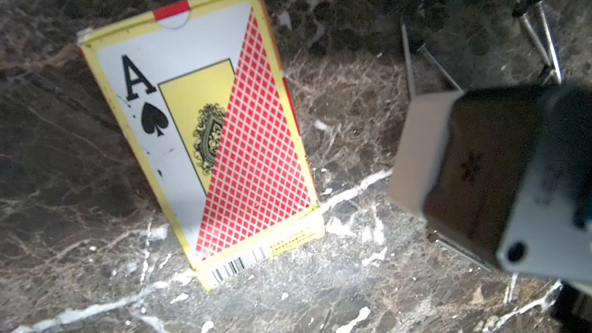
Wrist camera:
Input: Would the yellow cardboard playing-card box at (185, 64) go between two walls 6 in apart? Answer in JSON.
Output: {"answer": true}
